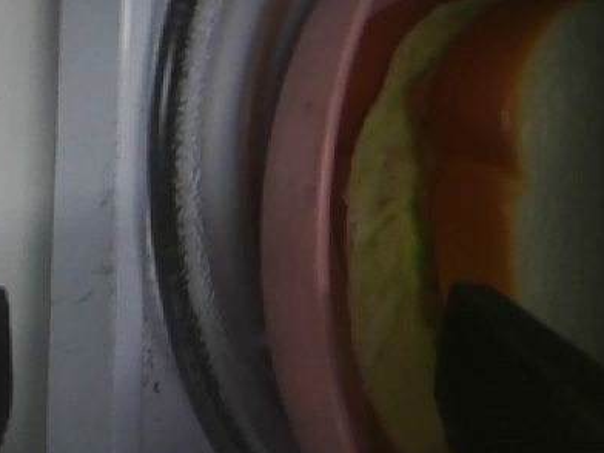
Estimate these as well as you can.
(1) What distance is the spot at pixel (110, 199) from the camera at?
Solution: Approx. 16.7 cm
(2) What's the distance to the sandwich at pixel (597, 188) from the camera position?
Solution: Approx. 20.9 cm
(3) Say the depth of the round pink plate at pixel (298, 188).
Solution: Approx. 16.0 cm
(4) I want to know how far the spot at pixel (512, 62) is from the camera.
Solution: Approx. 18.1 cm
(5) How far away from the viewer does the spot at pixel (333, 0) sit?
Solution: Approx. 17.1 cm
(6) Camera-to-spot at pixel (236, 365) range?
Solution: Approx. 18.7 cm
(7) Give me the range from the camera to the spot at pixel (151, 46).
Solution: Approx. 16.7 cm
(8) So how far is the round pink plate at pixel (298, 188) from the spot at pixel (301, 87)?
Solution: Approx. 2.3 cm
